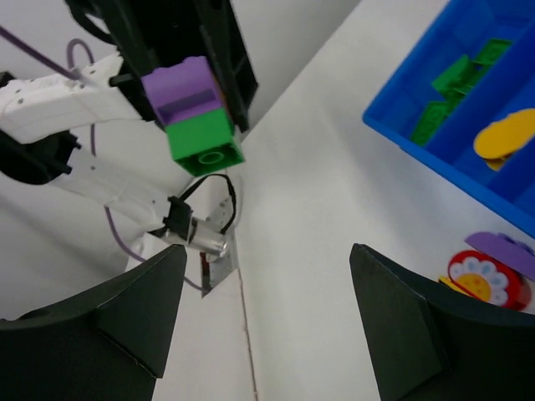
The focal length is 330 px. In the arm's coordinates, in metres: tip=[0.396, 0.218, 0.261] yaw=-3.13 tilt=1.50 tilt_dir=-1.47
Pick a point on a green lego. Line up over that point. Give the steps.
Green lego: at (202, 140)
Spot straight below the gripper: (486, 338)
Gap right in the image ≈ -0.006 m
Gap up in the image ≈ 0.050 m
Image right, in the arm's axes = (cos(yaw), sin(yaw)) = (cos(-3.13), sin(-3.13)) = (-1.000, -0.012)
Image up, in the arm's axes = (-sin(yaw), cos(yaw)) = (0.012, -1.000)
Move = gap right × image right + gap up × image up = -0.006 × (-1.000, -0.012) + 0.050 × (0.012, -1.000) = (0.007, -0.050) m
New position = tip + move = (0.396, 0.218) + (0.007, -0.050) = (0.403, 0.168) m
Length of the move = √(0.007² + (-0.050)²) = 0.050 m
Lined up before moving (within 0.02 m)? 0.050 ≥ 0.02, so no
